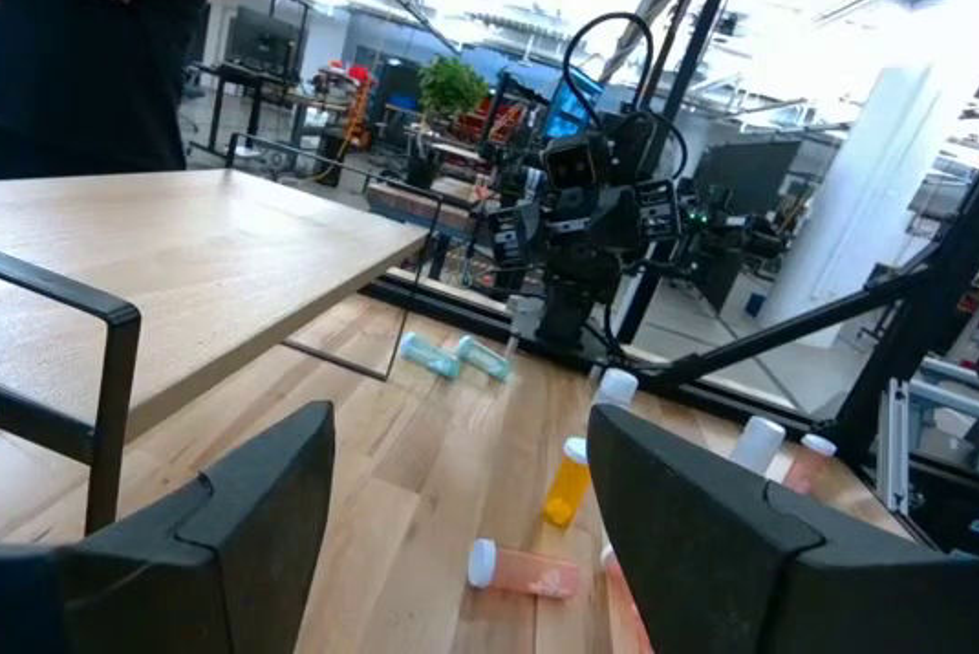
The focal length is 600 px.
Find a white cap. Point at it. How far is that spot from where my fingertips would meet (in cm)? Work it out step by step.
Where the fingertips would meet: at (474, 433), depth ≈ 11.0 cm
White cap: at (482, 555), depth ≈ 34.0 cm
Forward = object depth − fingertip depth = 34.0 − 11.0 = 23.0 cm
Right of the fingertips ≈ 2.6 cm
Down from the fingertips ≈ 11.1 cm
Straight-line distance = √(forward² + right² + down²) = √(23.0² + 2.6² + 11.1²) = 25.7 cm
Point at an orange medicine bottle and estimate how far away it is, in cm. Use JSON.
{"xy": [571, 479], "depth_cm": 41.5}
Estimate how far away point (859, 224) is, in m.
3.875
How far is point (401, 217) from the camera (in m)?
1.847
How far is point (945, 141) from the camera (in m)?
3.594
